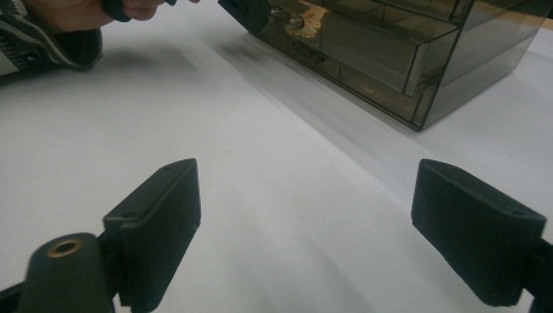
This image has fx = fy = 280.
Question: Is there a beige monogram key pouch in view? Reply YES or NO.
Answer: NO.

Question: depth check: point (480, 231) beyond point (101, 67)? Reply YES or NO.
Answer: NO.

